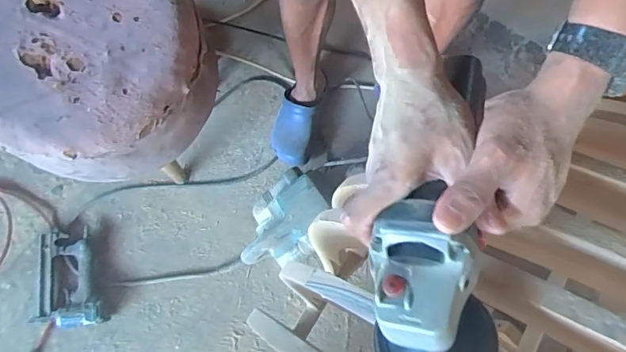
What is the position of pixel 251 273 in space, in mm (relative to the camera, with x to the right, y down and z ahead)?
(-145, 228, 1048)

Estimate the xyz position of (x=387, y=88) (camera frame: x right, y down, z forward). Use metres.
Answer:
(0.056, -0.067, 0.339)

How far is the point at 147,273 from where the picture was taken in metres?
1.045

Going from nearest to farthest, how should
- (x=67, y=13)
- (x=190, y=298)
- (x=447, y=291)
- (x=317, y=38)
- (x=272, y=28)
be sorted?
(x=447, y=291)
(x=67, y=13)
(x=317, y=38)
(x=190, y=298)
(x=272, y=28)

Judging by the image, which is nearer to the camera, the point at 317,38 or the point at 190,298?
the point at 317,38

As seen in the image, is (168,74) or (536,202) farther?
(168,74)

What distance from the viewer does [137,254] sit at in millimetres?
1055

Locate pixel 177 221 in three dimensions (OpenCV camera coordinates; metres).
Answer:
(-0.327, 0.110, 1.078)

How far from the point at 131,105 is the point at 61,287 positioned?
55.8 cm

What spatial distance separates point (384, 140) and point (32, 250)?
3.393 ft

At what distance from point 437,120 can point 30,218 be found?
109.3 centimetres

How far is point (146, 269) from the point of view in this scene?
104.6 centimetres

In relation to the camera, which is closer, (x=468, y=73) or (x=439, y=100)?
(x=439, y=100)

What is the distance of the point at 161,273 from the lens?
3.430 ft

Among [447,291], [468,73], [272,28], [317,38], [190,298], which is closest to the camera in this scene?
[447,291]

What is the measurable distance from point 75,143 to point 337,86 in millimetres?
701

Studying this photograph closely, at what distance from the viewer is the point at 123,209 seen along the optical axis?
42.60 inches

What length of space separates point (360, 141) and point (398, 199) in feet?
2.643

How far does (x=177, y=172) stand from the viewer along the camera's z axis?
1072 millimetres

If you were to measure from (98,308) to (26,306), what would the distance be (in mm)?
193

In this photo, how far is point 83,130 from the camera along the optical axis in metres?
0.699

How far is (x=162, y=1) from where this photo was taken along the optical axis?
74.8 cm

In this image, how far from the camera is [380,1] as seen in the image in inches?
12.90
